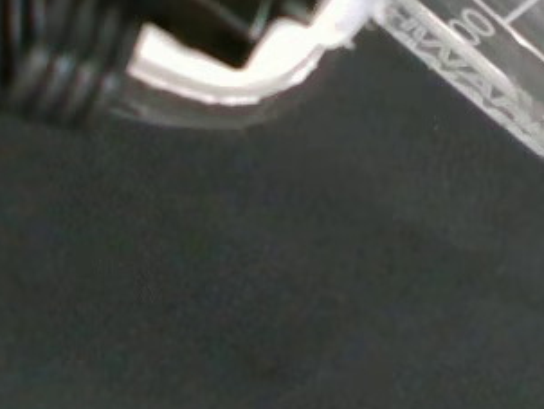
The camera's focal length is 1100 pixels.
> camera to the spot at <489, 118> distance pls
[A] 0.083 metres
[B] 0.156 metres
[C] 0.293 metres
C
> What is the distance between the camera and the spot at <377, 146>?
[A] 0.282 metres
[B] 0.157 metres
[C] 0.506 metres
[D] 0.087 metres
A
> I need to know if the spot at <63, 136> is closer than 0.5 metres to the camera.
[A] No
[B] Yes
B
> What's the depth to the spot at <141, 334>?
[A] 0.571 metres
[B] 0.118 metres
[C] 1.256 metres
[D] 0.259 metres
D
> Give me the depth of the spot at <141, 337>.
[A] 0.148 metres
[B] 0.085 metres
[C] 0.454 metres
[D] 0.259 metres
D
